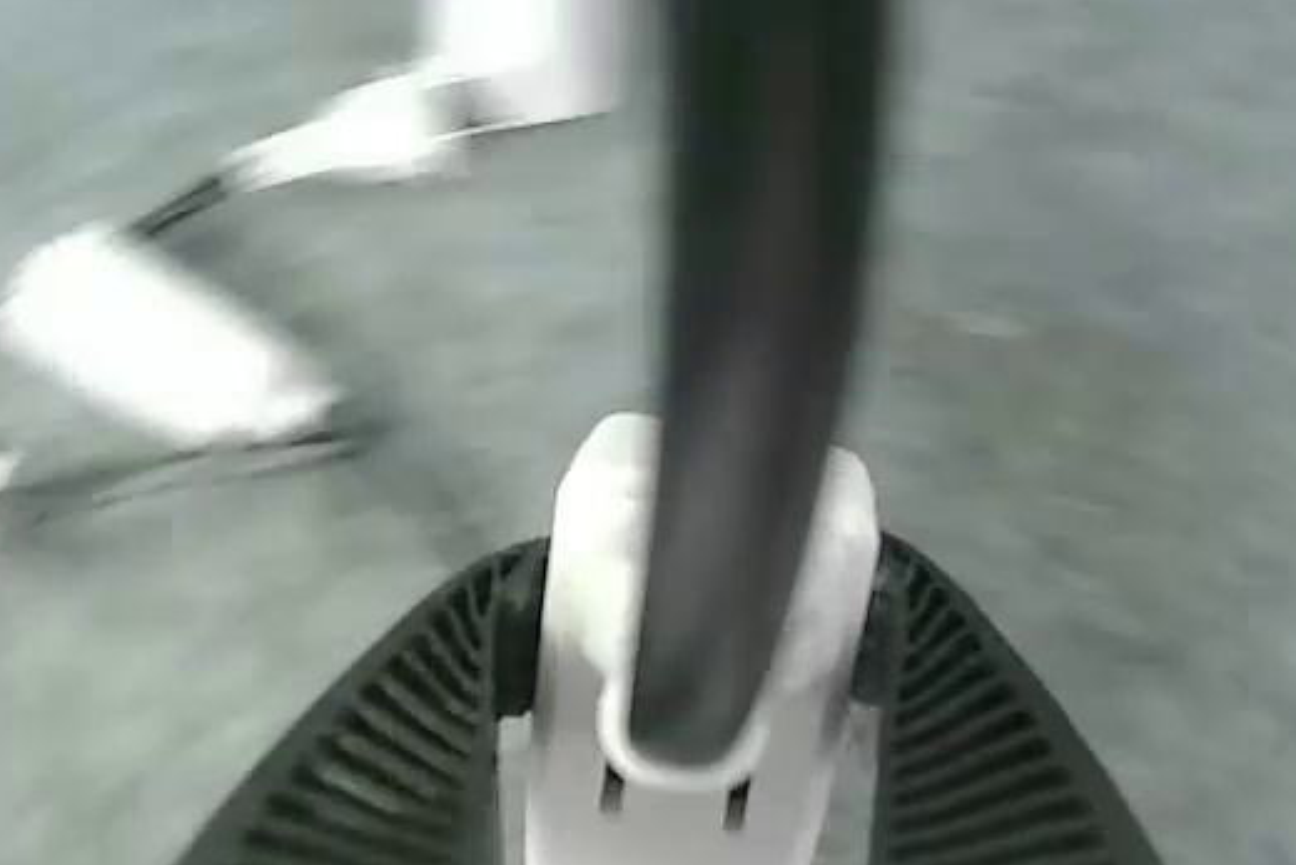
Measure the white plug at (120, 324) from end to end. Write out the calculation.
True span ≈ 7.2 cm
Edge pixels: (21, 266), (302, 432)
Span in the image = √((302 - 21)² + (432 - 266)²) = 326 px
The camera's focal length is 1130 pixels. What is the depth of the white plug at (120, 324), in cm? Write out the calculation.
Depth = focal length × true span / span in the image = 1130 × 7.2 / 326 = 25.0 cm
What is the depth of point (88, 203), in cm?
24.6
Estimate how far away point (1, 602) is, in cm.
23.6
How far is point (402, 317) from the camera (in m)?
0.240
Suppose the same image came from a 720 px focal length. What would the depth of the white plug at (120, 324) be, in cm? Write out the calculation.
Depth = focal length × true span / span in the image = 720 × 7.2 / 326 = 15.9 cm
